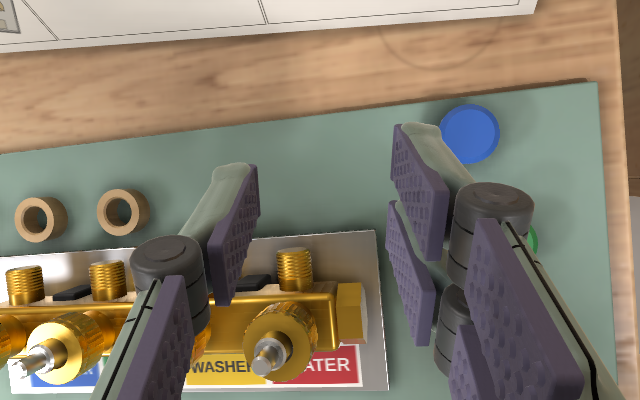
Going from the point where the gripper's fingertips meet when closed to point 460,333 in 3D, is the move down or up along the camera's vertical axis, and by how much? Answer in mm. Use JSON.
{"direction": "down", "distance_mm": 23}

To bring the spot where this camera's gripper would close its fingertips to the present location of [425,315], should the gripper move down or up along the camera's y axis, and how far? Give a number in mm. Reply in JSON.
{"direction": "down", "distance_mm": 23}

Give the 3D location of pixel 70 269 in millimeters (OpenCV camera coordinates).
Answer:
(-158, 44, 285)

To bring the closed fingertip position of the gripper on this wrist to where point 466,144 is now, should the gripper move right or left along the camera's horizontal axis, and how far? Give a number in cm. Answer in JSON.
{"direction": "right", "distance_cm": 7.2}

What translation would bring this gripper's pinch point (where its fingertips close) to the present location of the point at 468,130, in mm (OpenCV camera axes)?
(73, -39, 94)

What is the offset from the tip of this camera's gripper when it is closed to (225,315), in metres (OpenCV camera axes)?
(-0.049, 0.054, 0.098)

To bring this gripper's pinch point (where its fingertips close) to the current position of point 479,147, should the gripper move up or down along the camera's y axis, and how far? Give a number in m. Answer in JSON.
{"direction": "up", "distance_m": 0.031}

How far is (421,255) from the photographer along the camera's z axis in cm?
11.8

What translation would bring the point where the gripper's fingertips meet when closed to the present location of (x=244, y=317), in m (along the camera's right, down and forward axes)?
(-0.039, 0.055, 0.096)

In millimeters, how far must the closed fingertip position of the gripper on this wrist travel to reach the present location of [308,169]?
130

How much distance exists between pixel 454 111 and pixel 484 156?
2.7 centimetres

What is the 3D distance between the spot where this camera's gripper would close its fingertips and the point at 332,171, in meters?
0.128

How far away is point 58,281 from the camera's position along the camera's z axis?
28.7cm

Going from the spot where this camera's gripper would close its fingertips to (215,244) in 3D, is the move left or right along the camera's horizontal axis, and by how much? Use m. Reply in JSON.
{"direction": "left", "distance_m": 0.025}

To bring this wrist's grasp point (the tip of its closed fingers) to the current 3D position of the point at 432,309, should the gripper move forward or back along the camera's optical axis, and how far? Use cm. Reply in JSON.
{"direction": "back", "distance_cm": 2.2}

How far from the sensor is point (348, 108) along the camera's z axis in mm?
261

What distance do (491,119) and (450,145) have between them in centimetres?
2.3

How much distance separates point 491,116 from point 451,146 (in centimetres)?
2.4

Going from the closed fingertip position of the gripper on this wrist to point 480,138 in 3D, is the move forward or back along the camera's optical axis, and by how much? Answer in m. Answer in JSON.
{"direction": "forward", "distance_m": 0.094}

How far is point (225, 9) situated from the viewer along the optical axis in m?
0.248
